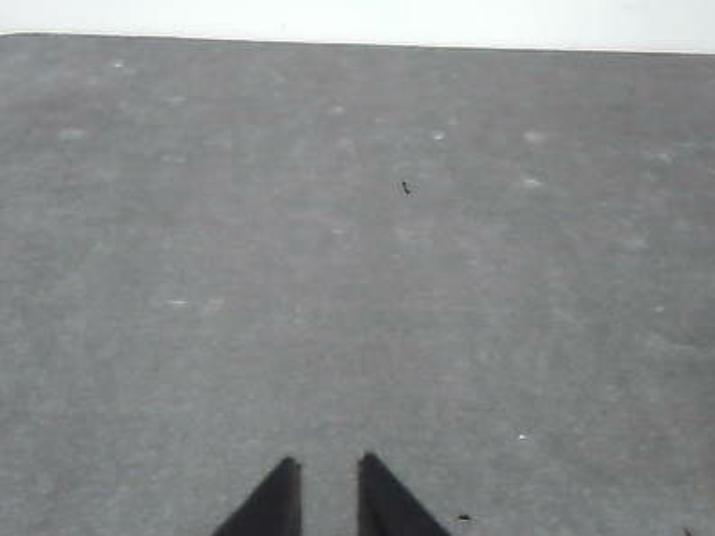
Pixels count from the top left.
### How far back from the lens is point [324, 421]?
around 30.6 centimetres

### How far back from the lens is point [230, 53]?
around 67.9 centimetres

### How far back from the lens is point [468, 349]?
around 34.9 centimetres

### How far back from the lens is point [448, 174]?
around 50.0 centimetres

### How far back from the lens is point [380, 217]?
around 44.7 centimetres

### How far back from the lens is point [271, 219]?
around 44.1 centimetres

